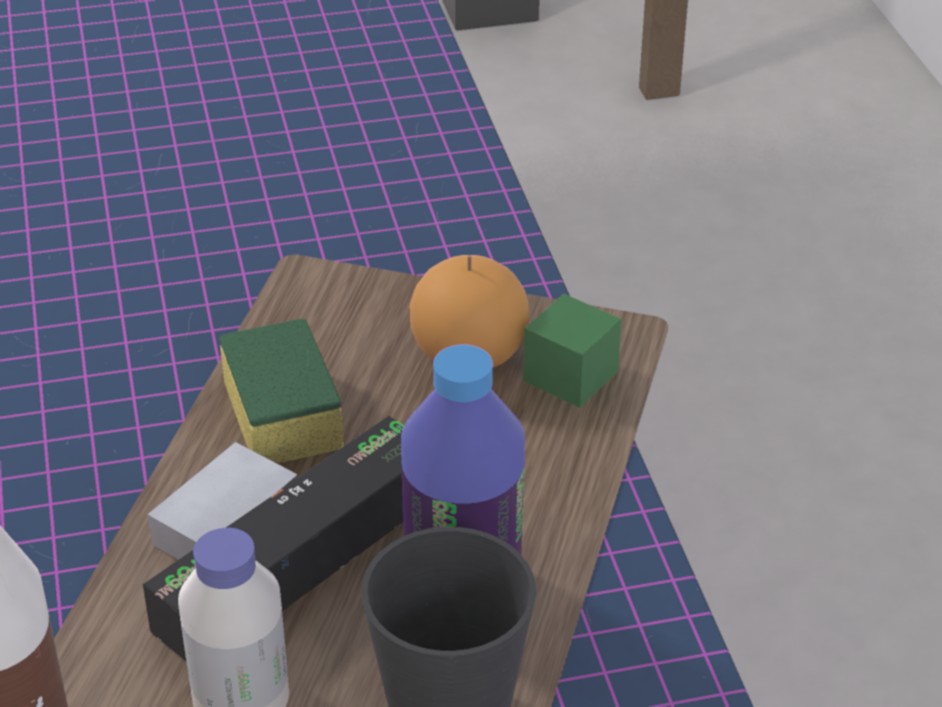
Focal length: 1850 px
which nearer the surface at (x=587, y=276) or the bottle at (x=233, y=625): The bottle at (x=233, y=625)
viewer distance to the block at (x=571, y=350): 114.7 centimetres
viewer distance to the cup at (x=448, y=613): 97.6 centimetres
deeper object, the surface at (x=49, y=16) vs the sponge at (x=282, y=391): The surface at (x=49, y=16)
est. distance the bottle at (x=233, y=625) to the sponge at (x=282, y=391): 22.9 centimetres
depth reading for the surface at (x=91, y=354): 121.3 centimetres
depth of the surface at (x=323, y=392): 112.1 centimetres
